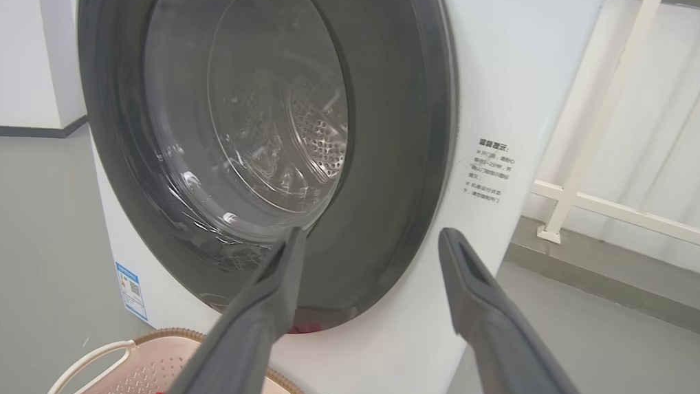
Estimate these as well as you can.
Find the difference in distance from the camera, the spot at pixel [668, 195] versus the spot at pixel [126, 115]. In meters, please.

0.566

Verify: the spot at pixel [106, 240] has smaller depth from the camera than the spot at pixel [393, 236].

no

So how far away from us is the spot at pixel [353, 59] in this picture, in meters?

0.270

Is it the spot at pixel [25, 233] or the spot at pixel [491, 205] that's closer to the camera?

spot at pixel [491, 205]

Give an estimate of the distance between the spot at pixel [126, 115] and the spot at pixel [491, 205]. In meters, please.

0.453

